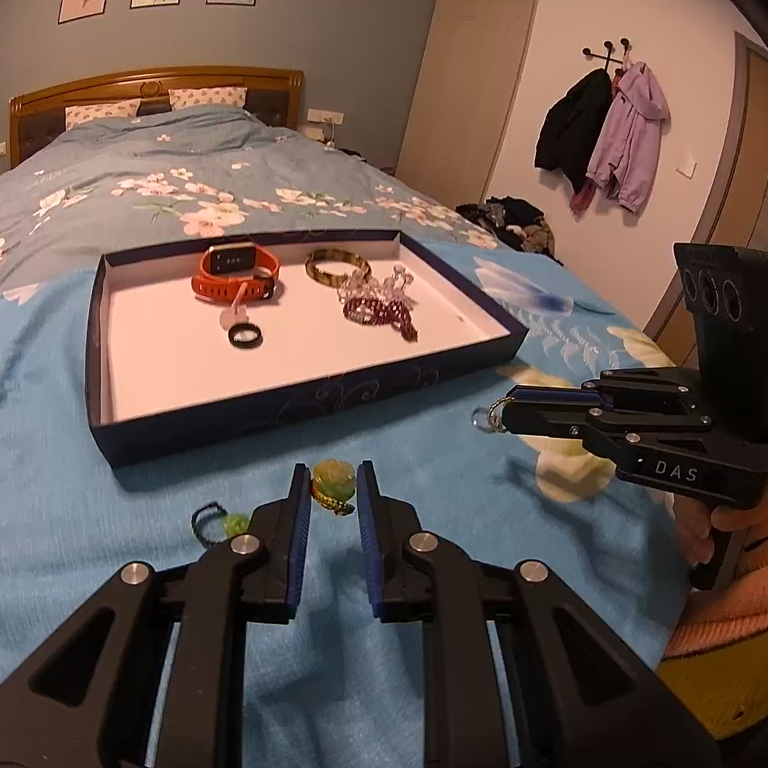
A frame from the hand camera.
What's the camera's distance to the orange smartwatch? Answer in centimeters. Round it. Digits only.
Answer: 25
